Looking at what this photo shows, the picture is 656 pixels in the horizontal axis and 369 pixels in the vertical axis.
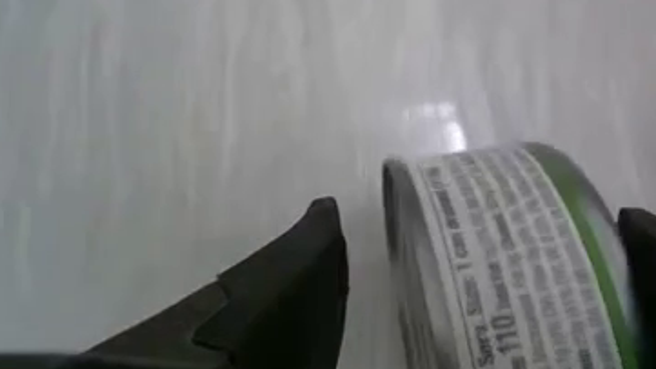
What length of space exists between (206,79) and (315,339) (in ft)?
0.37

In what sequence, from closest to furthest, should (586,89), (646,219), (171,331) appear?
1. (171,331)
2. (646,219)
3. (586,89)

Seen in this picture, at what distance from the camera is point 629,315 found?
7.9cm

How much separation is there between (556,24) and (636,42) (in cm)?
2.7

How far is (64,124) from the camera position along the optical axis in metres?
0.19

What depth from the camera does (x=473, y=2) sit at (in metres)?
0.18

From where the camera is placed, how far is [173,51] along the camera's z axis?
0.19 m

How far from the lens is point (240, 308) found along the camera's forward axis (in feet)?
0.24

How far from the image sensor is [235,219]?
178mm

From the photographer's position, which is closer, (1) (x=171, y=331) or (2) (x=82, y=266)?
(1) (x=171, y=331)

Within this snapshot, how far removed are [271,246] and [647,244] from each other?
0.192 ft

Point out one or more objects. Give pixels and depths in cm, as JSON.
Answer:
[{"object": "green-label can", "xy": [522, 291], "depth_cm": 8.0}]

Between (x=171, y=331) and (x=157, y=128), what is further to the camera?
(x=157, y=128)

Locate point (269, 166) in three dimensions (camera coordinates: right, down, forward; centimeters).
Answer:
(-1.6, -0.6, 17.9)

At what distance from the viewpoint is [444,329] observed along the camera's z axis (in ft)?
0.27

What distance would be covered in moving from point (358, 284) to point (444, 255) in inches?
3.54

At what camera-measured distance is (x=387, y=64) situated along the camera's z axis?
181 millimetres

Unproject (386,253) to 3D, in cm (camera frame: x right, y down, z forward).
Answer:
(1.7, 2.0, 17.3)
